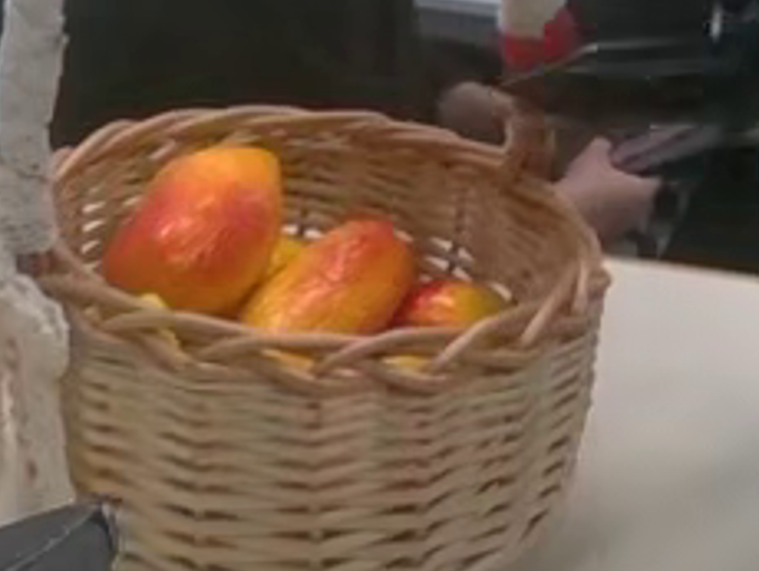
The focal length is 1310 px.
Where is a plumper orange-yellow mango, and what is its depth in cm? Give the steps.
Location: (199, 239)
Edge pixels: (141, 201), (275, 249)
Size in pixels = sqrt((275 - 141)**2 + (249 - 201)**2) = 142 px
Physical size ~ 4.7 cm
Distance from the camera = focal length * physical size / size in pixels = 1310 * 4.7 / 142 = 43.4 cm
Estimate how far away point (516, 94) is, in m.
0.421
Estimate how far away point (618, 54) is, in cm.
40.7
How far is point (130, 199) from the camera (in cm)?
47.1
